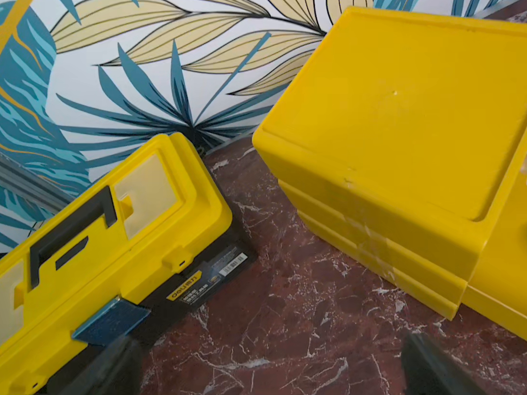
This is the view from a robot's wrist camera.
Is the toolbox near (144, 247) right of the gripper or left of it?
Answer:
Left
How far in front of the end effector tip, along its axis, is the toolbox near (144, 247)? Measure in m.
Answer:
0.213 m
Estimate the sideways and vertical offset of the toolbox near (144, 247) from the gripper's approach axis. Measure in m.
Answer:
Left by 0.137 m / down by 0.146 m
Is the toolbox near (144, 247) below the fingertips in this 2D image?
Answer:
No
